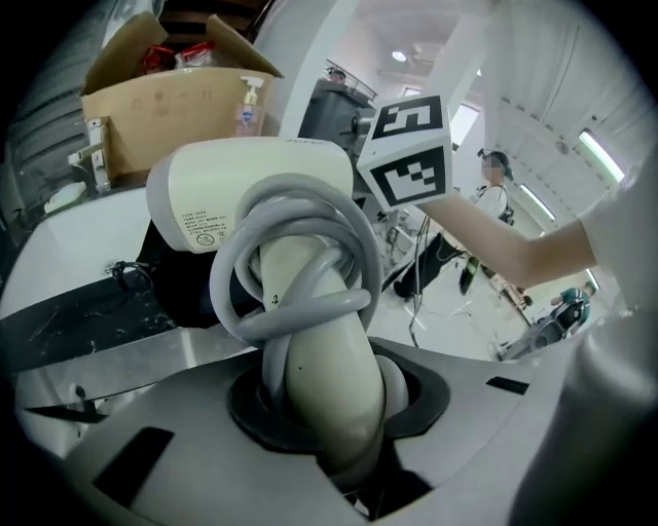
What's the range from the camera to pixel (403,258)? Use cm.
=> ~62.7 centimeters.
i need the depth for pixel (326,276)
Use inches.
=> ~3.3 inches.
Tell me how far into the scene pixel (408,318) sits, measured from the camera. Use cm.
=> ~145.1 centimeters.
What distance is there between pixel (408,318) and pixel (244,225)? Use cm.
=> ~172.0 centimeters.
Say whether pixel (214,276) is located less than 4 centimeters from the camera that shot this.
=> No.
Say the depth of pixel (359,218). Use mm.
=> ~89 millimeters.
